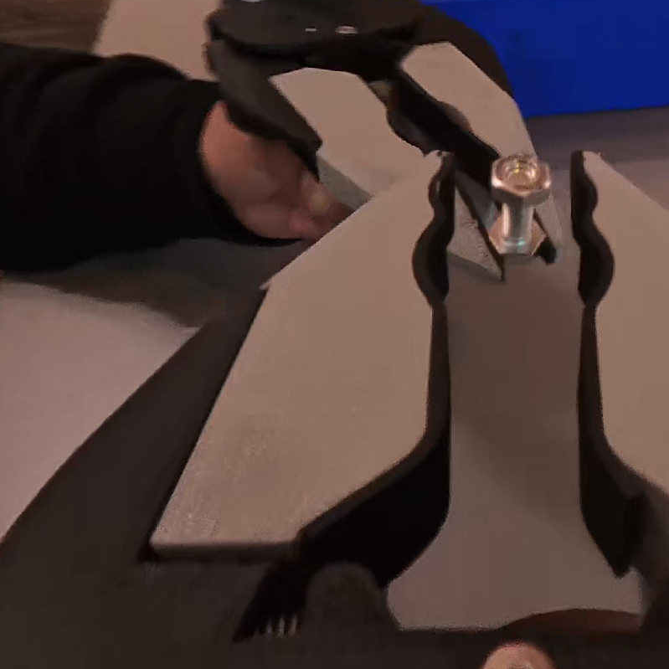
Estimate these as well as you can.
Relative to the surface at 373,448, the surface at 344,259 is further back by 3cm.
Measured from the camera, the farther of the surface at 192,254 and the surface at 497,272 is the surface at 192,254.
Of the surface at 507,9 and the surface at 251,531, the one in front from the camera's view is the surface at 251,531.
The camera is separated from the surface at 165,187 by 36cm.
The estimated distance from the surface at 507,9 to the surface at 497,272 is 24cm.
